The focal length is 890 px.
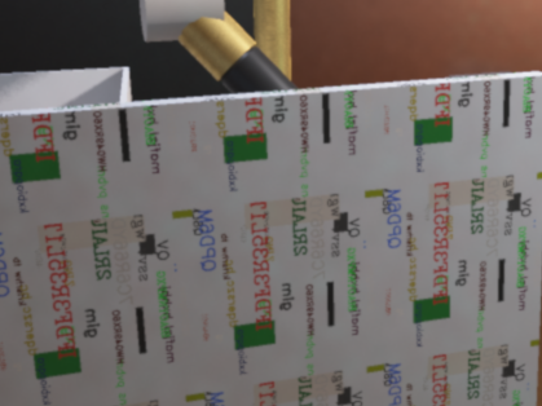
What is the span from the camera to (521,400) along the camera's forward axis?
79.4cm

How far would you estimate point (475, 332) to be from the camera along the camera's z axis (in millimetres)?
764

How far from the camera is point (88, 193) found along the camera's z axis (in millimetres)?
653

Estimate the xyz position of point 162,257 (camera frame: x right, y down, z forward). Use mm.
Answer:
(-82, 41, 679)

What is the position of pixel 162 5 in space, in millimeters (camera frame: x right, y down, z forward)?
(-91, -166, 754)

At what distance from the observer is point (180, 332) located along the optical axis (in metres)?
0.698

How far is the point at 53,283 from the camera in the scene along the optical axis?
0.664m

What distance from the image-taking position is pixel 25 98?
1.207 m

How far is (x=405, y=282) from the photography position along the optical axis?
73.5cm

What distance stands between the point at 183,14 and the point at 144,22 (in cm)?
4.1

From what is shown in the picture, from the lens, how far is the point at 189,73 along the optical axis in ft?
5.553

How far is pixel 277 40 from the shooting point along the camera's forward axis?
45.82 inches

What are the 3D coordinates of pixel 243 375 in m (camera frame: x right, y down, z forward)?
(-0.022, 0.139, 0.721)
